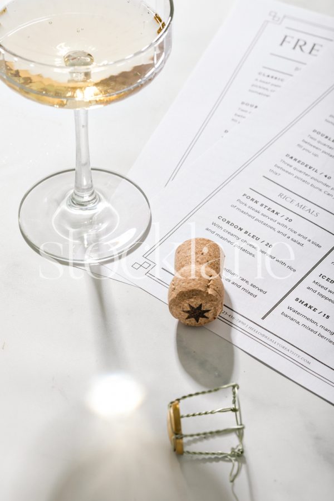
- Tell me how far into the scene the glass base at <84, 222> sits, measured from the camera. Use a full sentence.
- Relative to the camera, the glass base at <84, 222> sits at a depth of 553 millimetres.
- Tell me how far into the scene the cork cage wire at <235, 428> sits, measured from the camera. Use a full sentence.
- Relative to the camera, the cork cage wire at <235, 428> sits at a depth of 452 millimetres.
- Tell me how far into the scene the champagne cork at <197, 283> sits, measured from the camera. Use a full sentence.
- Relative to the camera, the champagne cork at <197, 283> sits at a depth of 481 millimetres.
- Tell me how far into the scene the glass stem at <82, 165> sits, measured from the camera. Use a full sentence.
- Relative to the camera, the glass stem at <82, 165> sits at a depth of 536 millimetres.
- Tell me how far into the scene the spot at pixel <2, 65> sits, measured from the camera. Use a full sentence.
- Relative to the camera, the spot at pixel <2, 65> sits at a depth of 465 millimetres.
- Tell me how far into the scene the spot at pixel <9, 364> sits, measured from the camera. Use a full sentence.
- Relative to the camera, the spot at pixel <9, 364> sits at a depth of 483 millimetres.
